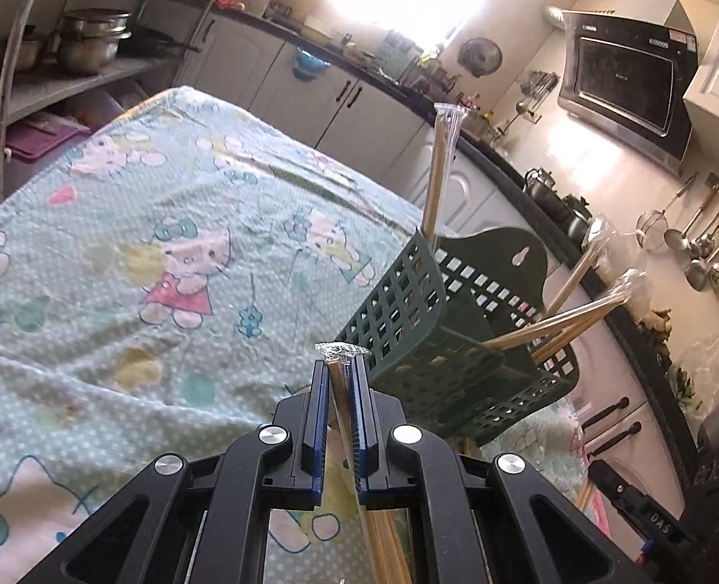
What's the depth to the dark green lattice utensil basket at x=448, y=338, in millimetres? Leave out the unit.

171

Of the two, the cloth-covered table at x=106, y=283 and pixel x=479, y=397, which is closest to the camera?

cloth-covered table at x=106, y=283

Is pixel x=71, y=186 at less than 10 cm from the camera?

no

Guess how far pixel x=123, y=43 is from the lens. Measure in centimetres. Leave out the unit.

78.3

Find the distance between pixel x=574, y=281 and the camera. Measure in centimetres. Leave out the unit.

26.0

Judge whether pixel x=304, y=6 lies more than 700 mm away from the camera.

yes

